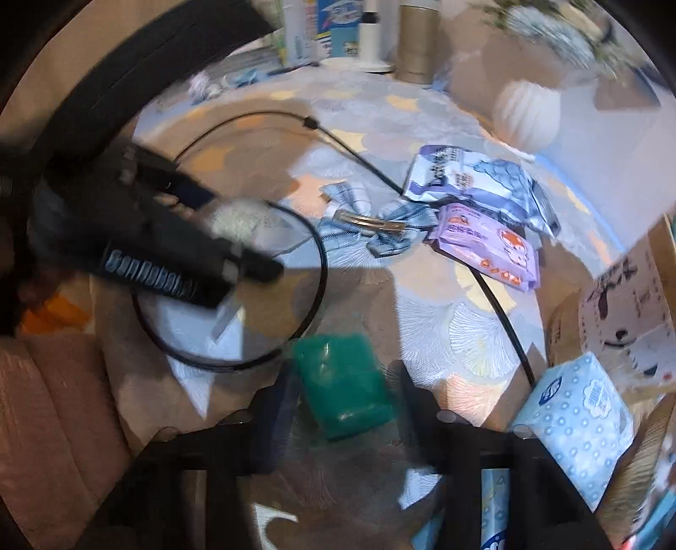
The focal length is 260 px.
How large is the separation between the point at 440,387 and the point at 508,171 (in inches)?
6.40

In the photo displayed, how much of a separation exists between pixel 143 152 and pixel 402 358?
0.648ft

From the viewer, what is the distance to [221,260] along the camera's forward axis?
0.304 feet

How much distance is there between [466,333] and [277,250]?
0.440 feet

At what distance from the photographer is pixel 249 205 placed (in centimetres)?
19.3

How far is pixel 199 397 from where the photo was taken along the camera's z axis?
0.414 feet

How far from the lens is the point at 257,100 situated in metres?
0.297

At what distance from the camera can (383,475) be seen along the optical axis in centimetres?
11.1

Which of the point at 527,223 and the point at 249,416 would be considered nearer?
the point at 249,416

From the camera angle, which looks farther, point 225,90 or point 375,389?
point 225,90

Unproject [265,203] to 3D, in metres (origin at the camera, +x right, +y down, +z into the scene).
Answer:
(-0.060, -0.077, 0.193)

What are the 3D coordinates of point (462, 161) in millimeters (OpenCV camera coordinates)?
(93, -106, 164)

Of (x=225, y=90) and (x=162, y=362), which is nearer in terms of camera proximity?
(x=162, y=362)

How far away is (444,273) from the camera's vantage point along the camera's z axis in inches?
6.40

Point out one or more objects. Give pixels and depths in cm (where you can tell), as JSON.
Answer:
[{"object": "white vase", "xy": [528, 114]}, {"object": "paper roll", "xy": [416, 42]}, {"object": "green soft pack", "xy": [344, 389], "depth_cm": 10.9}]

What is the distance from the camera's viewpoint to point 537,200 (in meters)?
0.146

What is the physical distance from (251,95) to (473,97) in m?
0.384

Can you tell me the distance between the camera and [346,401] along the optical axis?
10.6 cm
